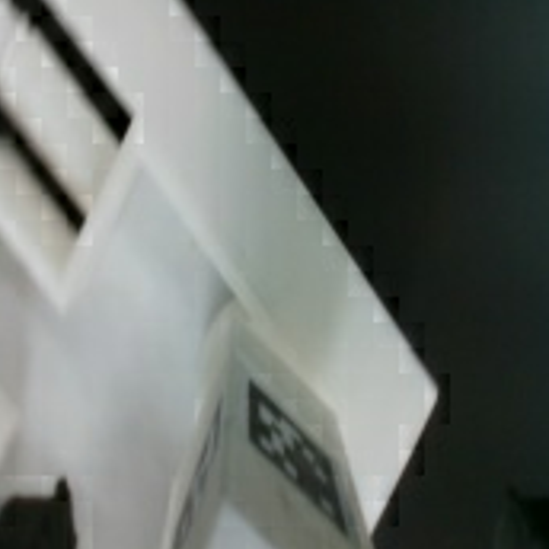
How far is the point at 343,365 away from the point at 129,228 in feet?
0.22

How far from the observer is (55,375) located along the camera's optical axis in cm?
15.4

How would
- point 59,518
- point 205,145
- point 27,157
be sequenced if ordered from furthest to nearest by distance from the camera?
point 27,157 → point 205,145 → point 59,518

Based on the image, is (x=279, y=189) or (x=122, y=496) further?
(x=122, y=496)

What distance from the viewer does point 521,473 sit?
0.18m

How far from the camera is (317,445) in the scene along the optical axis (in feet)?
0.36

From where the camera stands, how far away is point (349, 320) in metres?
0.14

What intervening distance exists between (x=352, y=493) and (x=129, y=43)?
0.266 ft

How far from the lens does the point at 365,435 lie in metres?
0.14

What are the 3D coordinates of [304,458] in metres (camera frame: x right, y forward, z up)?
(0.006, 0.101, -0.021)

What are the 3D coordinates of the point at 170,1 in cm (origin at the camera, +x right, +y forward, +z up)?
(-2.6, 12.5, 3.8)

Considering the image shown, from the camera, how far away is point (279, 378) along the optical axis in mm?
122

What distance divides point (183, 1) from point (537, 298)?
0.13m

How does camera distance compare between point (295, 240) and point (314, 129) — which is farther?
point (314, 129)

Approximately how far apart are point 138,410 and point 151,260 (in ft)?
0.09

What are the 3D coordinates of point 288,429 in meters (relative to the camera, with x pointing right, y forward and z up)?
(0.003, 0.105, -0.018)

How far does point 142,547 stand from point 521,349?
0.13m

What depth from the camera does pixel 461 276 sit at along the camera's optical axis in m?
0.17

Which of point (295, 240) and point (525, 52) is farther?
point (525, 52)

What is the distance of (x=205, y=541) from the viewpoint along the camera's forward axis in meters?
0.07

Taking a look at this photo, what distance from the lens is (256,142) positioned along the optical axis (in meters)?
0.13

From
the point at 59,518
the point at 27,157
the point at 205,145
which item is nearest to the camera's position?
the point at 59,518
